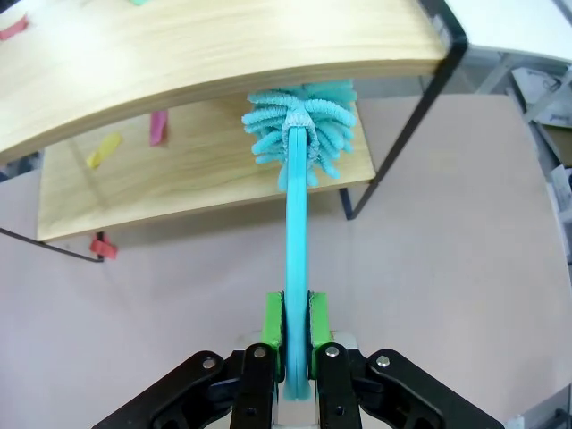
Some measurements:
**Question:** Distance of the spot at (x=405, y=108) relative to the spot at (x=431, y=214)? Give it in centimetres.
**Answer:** 19.4 cm

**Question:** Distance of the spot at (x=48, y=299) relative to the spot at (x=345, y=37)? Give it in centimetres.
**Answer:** 58.1 cm

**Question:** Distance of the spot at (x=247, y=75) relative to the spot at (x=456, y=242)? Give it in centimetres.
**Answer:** 43.7 cm

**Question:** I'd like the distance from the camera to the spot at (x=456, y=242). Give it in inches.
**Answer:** 18.3 in

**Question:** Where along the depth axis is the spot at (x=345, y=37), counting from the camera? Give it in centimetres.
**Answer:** 14.7 cm

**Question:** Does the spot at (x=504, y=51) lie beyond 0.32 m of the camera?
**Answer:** Yes

